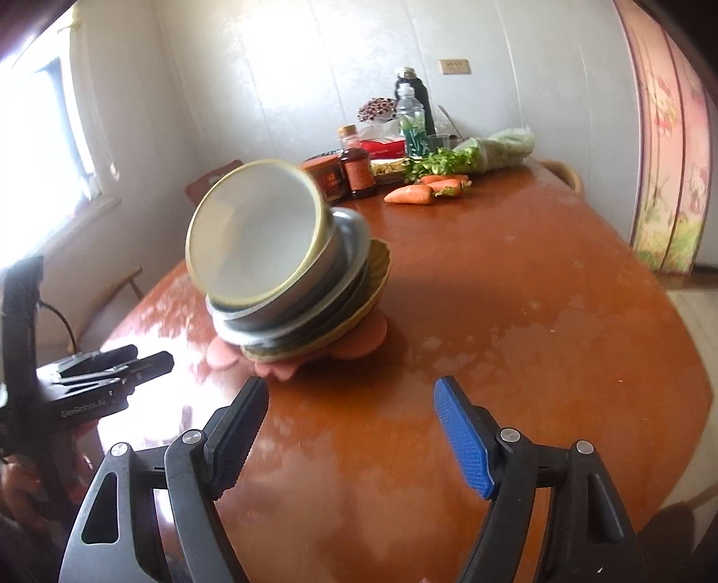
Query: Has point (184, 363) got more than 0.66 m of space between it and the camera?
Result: no
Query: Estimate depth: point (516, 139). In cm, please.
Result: About 50.5 cm from the camera.
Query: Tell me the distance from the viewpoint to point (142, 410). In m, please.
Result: Roughly 0.220 m.
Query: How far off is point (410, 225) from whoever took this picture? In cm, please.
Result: 37.8 cm.
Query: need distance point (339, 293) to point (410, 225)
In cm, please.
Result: About 24.9 cm apart.
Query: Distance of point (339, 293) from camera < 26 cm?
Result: yes
